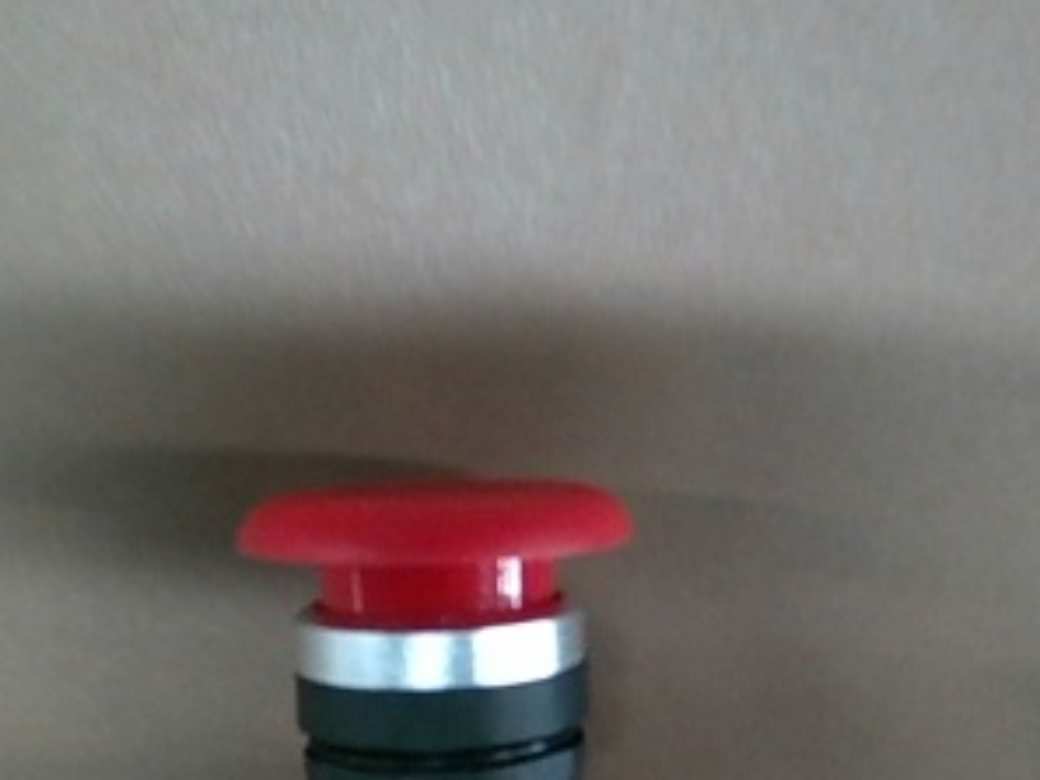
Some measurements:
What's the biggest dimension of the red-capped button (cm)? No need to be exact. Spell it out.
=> three centimetres
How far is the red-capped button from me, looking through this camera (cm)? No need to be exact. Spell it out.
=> thirteen centimetres
